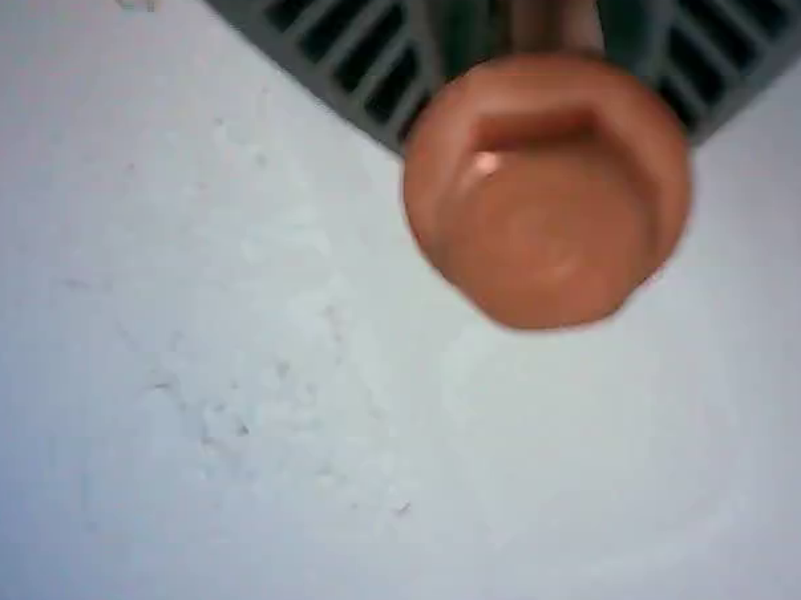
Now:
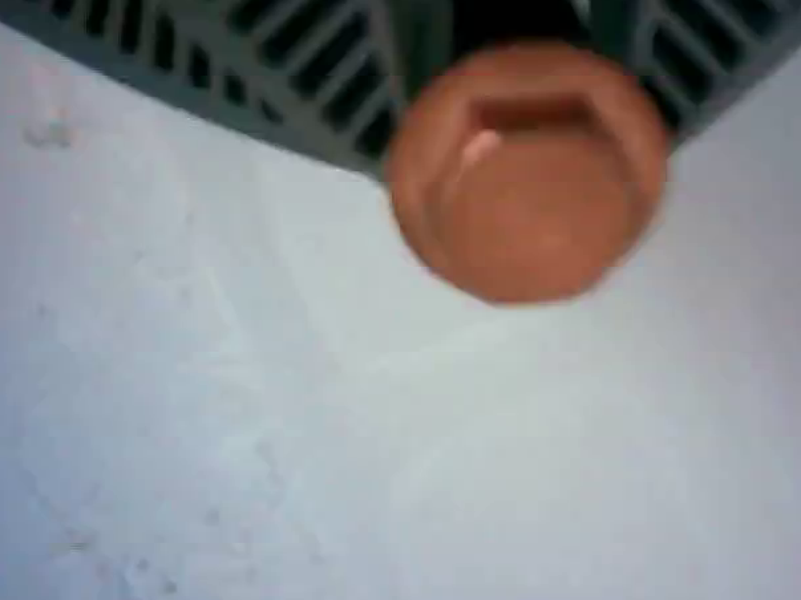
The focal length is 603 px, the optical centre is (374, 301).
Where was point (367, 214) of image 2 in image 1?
[354, 277]
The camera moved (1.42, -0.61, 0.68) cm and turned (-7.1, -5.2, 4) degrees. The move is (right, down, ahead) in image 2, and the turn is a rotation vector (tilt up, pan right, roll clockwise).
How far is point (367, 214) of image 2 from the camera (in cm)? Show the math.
Same point in image 1: (354, 277)
Lens distortion: small
Corrected for the turn = (354, 277) rotated by (7.1, 5.2, -4) degrees = (405, 201)
Shift in x = 405 − 367 = 38 px
Pixels from centre = 405 − 374 = 31 px
Depth = (focal length × move right − pixels from centre × move ahead) / shift = (603 × 1.42 − 31 × 0.68) / 38 = (856.26 − 21.08) / 38 = 835.18 / 38 = 22.0 cm
